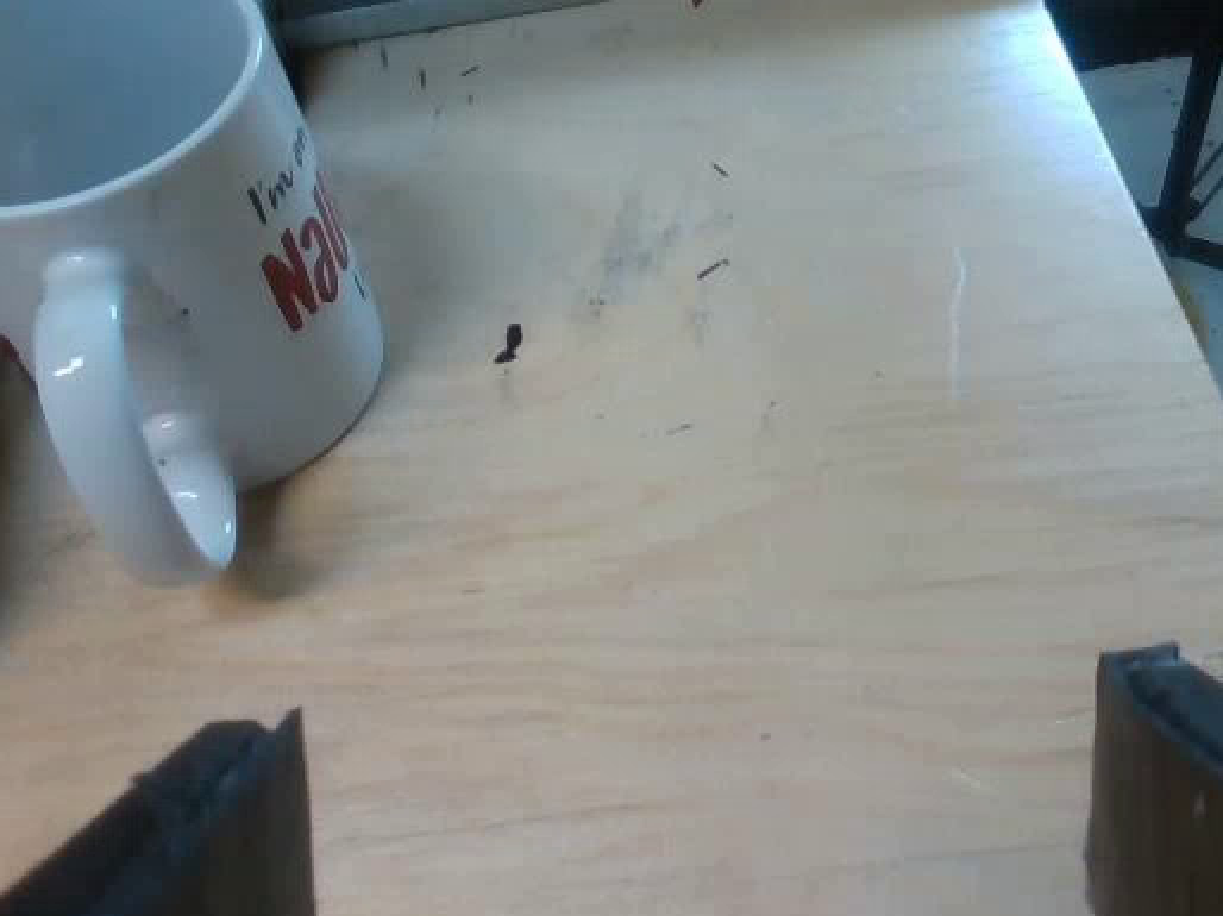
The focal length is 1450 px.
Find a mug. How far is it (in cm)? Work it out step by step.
Pixel: (115, 201)
Edge pixels: (8, 340), (315, 145)
Span in the image = sqrt((315 - 8)^2 + (340 - 145)^2) = 364 px
Real span: about 7.5 cm
Depth = focal length * real span / span in the image = 1450 * 7.5 / 364 = 29.9 cm
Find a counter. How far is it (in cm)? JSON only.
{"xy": [829, 462], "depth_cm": 33.4}
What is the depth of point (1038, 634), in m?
0.301
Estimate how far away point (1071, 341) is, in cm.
34.7
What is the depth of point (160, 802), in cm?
9.0
